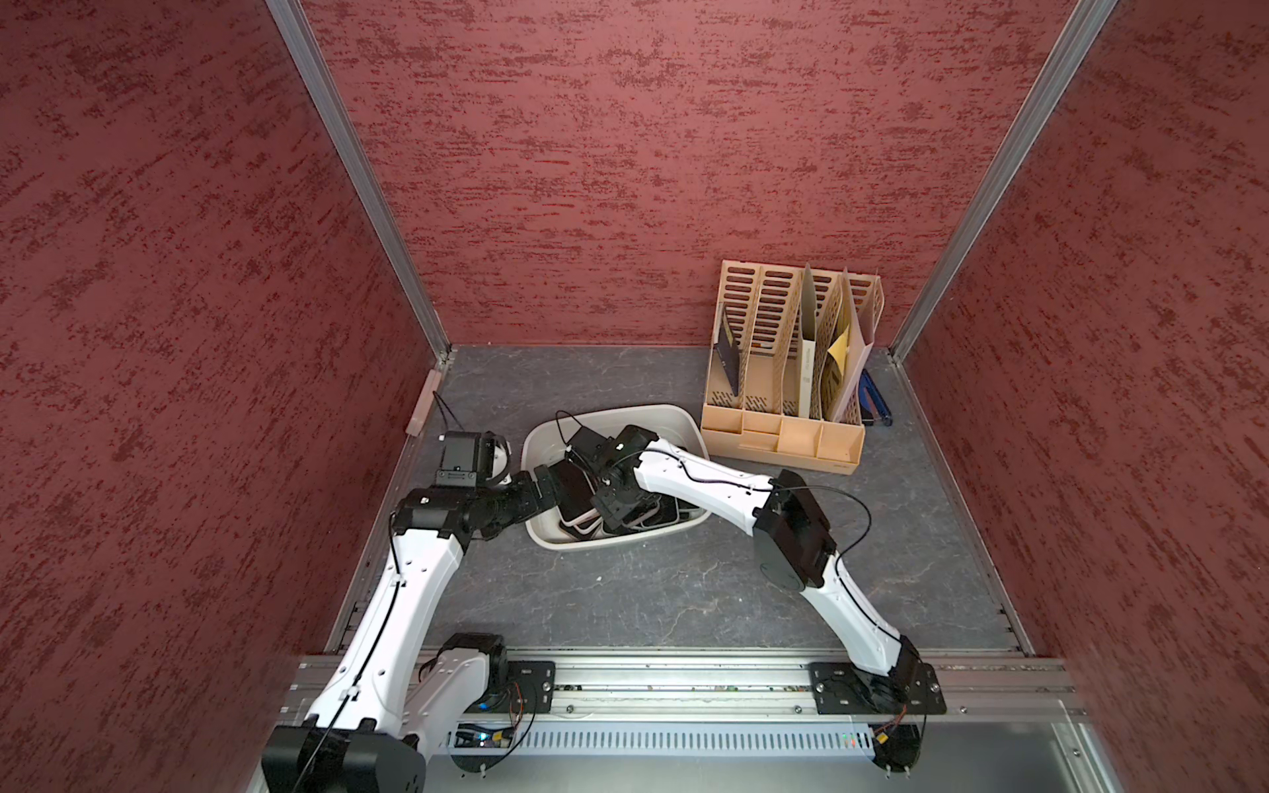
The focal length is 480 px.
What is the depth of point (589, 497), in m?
0.834
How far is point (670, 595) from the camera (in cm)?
84.6
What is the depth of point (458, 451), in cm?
59.8
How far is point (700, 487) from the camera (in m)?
0.597
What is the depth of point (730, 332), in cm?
113.6
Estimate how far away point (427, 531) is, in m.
0.511
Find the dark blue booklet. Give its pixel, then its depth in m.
(726, 347), 1.120 m
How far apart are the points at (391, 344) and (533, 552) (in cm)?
55.1
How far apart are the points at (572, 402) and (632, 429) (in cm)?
45.9
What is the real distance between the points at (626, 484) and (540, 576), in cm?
32.1
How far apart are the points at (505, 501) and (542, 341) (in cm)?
66.5
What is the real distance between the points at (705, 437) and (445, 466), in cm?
51.6
